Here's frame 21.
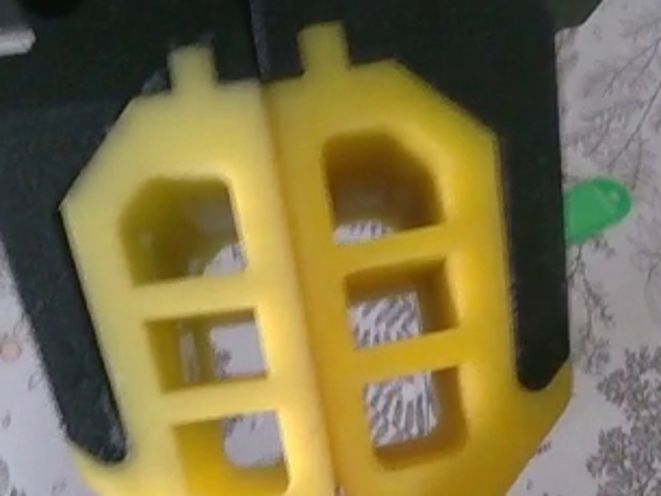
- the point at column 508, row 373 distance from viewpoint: 86mm
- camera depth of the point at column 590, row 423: 322mm
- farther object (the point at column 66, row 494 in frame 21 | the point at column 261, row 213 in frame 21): the point at column 66, row 494 in frame 21
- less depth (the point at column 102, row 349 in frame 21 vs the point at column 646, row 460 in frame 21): the point at column 102, row 349 in frame 21
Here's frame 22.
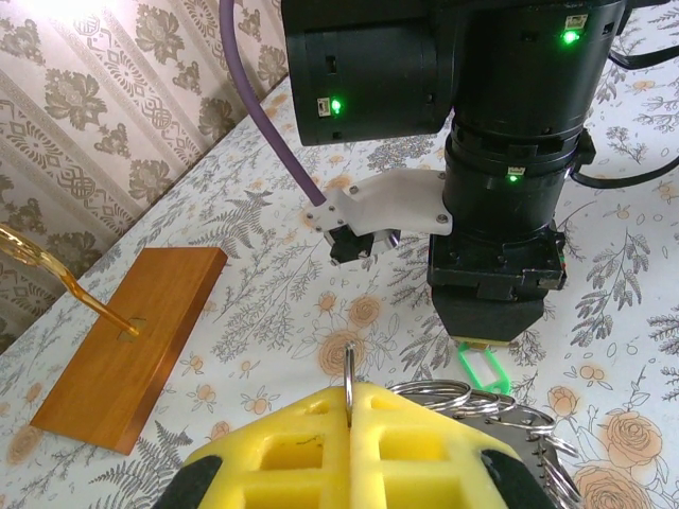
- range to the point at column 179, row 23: 562mm
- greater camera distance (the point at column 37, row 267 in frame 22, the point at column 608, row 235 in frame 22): the point at column 37, row 267 in frame 22
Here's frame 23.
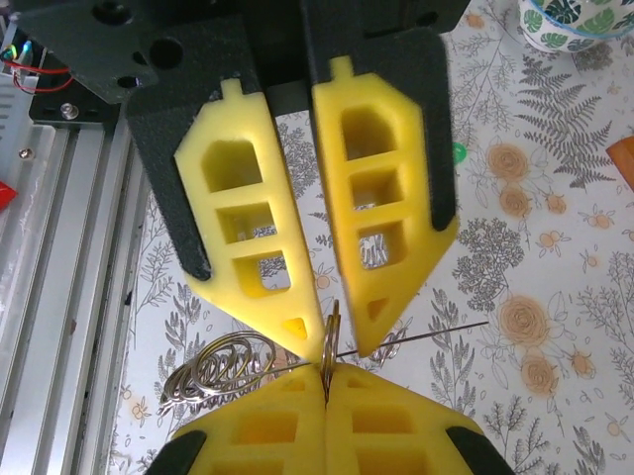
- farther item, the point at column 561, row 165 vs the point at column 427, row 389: the point at column 561, row 165
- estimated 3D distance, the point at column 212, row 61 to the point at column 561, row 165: 386mm
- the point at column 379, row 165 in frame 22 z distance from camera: 471mm
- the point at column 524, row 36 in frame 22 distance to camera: 139mm
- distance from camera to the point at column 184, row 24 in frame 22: 567mm
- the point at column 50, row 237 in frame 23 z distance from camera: 303mm
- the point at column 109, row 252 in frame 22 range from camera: 552mm
